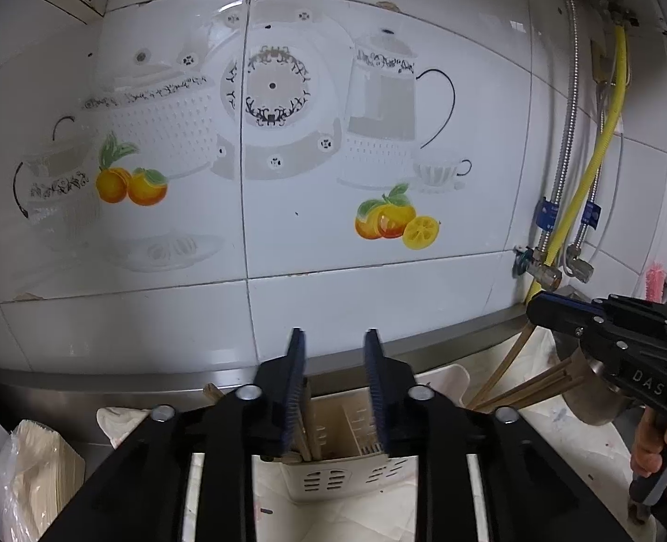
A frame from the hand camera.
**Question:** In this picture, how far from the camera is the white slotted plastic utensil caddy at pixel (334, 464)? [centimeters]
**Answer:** 18.7 centimeters

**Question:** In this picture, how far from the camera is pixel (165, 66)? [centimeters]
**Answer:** 14.4 centimeters

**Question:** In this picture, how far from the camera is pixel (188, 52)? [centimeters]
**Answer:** 14.5 centimeters

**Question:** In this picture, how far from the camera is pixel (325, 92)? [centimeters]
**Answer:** 19.5 centimeters

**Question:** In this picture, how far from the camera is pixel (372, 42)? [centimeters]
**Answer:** 18.2 centimeters

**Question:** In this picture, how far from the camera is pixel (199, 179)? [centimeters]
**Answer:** 19.7 centimeters

